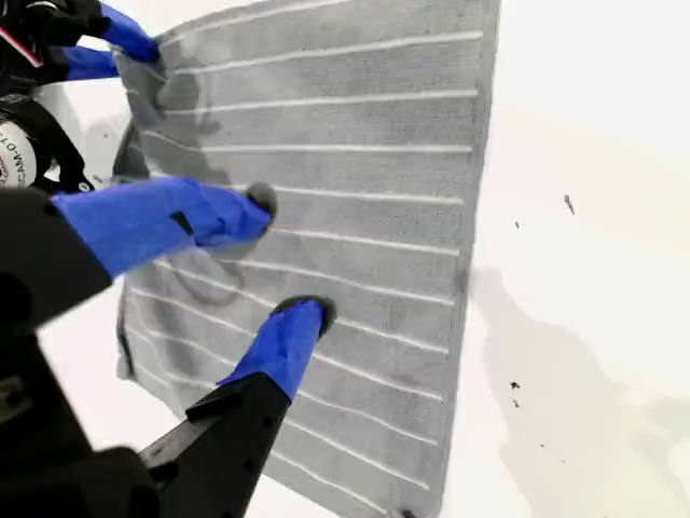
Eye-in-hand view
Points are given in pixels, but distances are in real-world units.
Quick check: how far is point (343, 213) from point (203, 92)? 5.2 inches
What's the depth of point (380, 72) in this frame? 9.4 inches
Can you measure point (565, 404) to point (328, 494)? 6.1 inches
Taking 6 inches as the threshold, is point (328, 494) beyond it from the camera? Yes
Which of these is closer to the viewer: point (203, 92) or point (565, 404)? Point (565, 404)
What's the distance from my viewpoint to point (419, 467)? 9.9 inches
